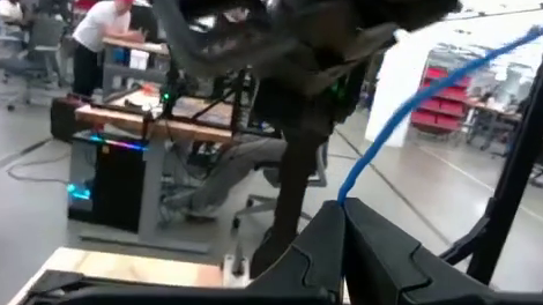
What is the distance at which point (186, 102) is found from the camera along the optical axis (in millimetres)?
2379

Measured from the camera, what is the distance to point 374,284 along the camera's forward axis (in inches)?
2.80

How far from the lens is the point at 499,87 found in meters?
5.308

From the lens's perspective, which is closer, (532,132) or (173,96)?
(532,132)

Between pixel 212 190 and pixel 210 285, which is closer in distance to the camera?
pixel 210 285

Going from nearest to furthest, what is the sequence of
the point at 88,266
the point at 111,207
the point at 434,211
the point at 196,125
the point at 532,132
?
the point at 532,132 < the point at 88,266 < the point at 196,125 < the point at 111,207 < the point at 434,211

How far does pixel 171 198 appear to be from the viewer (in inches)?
97.31

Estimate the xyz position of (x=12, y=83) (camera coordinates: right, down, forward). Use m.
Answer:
(-2.930, -0.782, 4.462)

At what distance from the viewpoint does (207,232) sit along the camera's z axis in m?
2.427

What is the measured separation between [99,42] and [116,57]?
0.713 feet

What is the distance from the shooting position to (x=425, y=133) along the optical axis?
19.393ft

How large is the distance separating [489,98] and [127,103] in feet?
17.243

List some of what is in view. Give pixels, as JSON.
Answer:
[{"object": "blue cord", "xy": [343, 188]}]

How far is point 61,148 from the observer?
3.272 metres

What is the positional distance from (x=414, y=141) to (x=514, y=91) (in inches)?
64.31

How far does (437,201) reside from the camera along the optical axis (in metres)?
3.819

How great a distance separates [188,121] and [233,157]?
0.419m

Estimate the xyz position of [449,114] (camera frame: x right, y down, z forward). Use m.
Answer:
(2.859, -0.603, 5.762)
